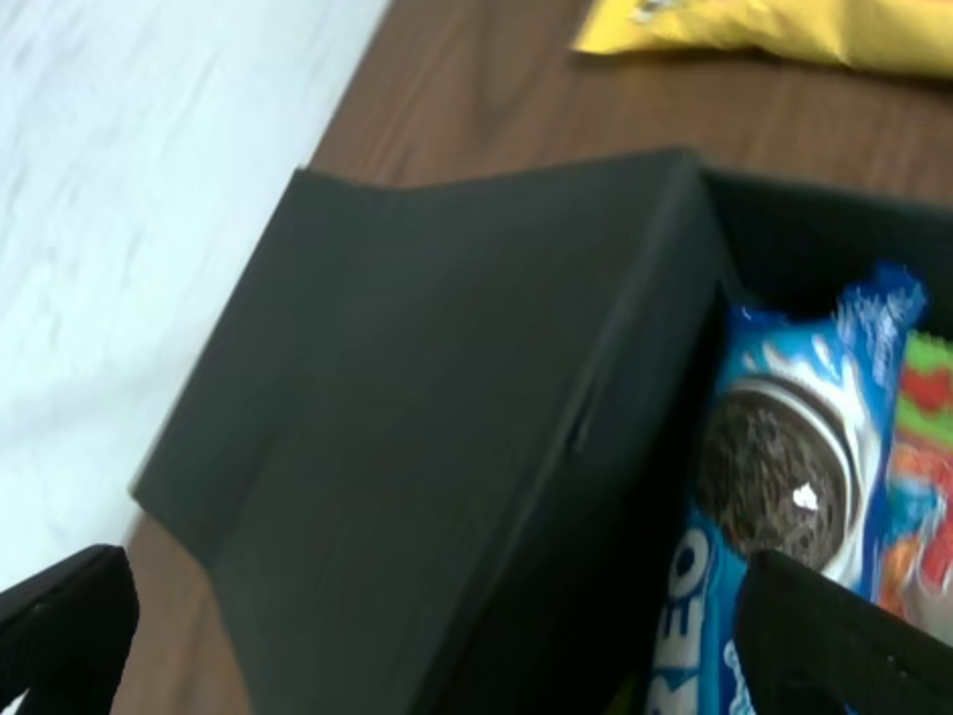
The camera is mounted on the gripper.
Prompt: Q: lateral offset of the box at 412,479 from the end effector's fingertips. (in centimeters)
Response: 0.5cm left

Prompt: Would the box at 412,479 remain out ahead of the end effector after it moves 4cm forward? (yes/no)
Response: yes

